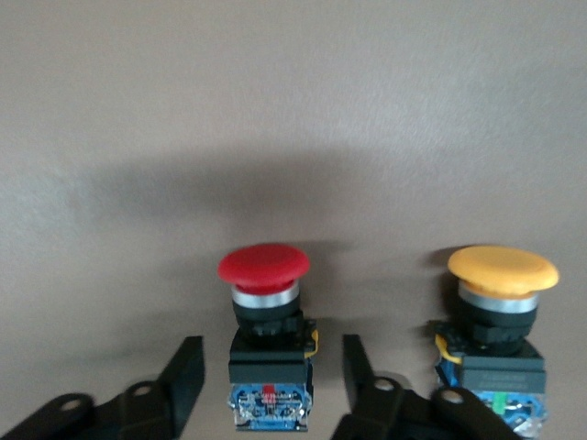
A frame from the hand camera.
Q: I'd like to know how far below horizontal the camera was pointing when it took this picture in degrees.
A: 79
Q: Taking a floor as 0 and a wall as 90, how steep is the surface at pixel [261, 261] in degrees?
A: 80
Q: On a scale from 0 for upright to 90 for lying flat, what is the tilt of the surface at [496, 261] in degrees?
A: 9
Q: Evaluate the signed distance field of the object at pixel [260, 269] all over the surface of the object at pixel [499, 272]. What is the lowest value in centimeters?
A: 5.8
